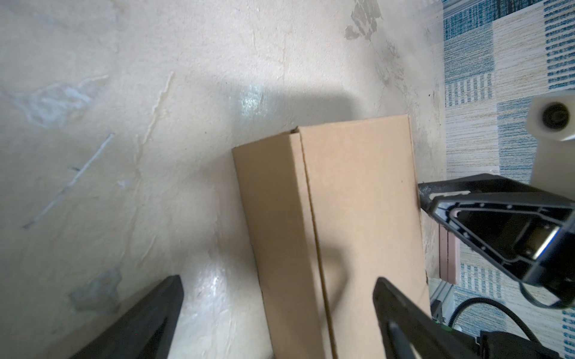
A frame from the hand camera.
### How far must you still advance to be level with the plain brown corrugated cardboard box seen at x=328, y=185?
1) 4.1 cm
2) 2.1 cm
2

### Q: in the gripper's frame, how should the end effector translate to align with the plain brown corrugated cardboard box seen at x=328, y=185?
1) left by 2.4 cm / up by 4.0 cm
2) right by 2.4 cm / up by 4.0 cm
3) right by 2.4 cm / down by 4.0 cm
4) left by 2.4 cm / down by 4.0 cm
2

